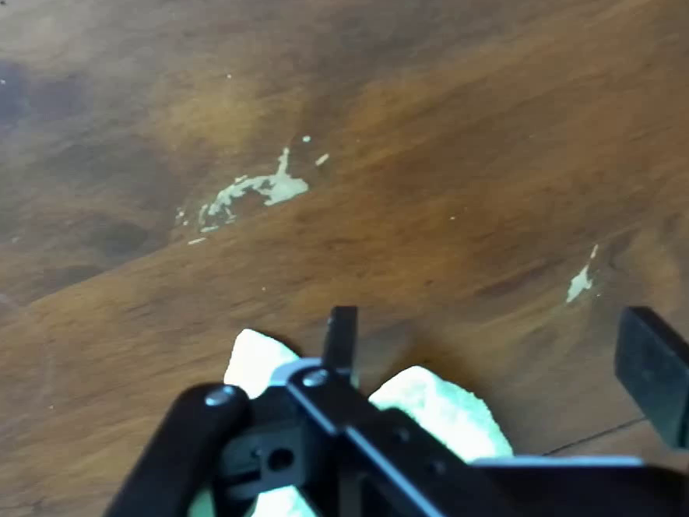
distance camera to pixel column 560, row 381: 22.8 cm
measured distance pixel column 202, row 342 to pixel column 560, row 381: 14.5 cm
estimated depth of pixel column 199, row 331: 22.5 cm
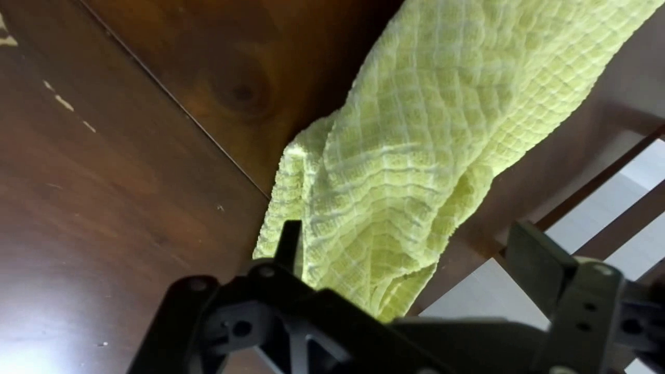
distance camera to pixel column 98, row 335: 24.7 cm
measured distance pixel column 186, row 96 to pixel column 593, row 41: 23.1 cm
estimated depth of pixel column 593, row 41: 22.5 cm
